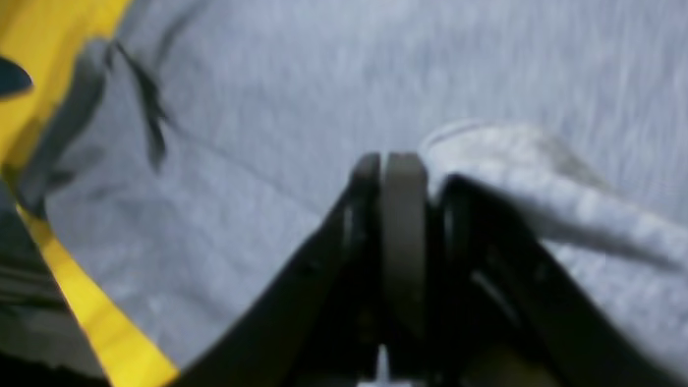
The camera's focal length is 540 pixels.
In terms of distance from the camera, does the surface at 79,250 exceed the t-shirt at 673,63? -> yep
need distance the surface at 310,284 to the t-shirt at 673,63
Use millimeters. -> The real-world distance between the surface at 310,284 and the t-shirt at 673,63 is approximately 201 mm.
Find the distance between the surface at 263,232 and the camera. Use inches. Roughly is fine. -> In this image, the depth of the surface at 263,232 is roughly 12 in.
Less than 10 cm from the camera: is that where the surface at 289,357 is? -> yep
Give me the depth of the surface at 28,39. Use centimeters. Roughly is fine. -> Seen from the camera, the surface at 28,39 lies at a depth of 63 cm.
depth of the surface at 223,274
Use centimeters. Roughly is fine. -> The depth of the surface at 223,274 is 32 cm.
